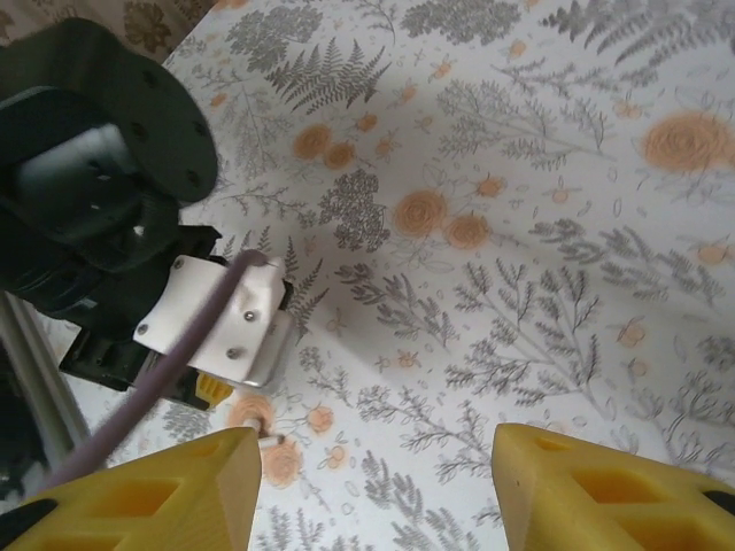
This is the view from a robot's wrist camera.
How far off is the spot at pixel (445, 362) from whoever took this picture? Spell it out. twenty-eight centimetres
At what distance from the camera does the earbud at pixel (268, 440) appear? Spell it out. thirty centimetres
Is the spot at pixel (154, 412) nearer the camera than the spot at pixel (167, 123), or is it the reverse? the spot at pixel (167, 123)
